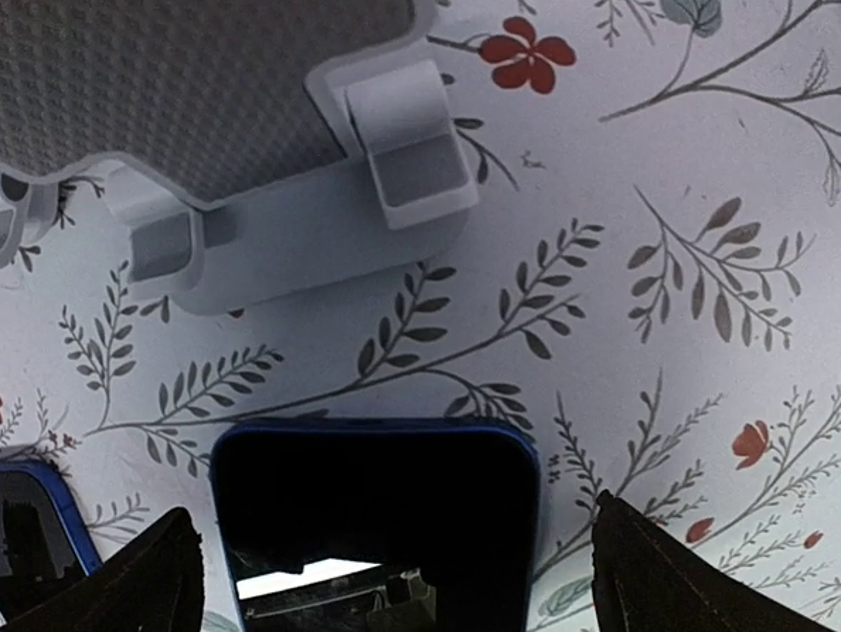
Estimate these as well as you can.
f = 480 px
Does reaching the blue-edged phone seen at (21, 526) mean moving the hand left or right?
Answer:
left
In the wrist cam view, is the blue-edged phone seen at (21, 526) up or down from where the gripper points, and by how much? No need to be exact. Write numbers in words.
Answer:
twenty-eight millimetres down
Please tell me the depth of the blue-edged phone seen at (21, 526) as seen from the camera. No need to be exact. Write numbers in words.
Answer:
one hundred ten millimetres
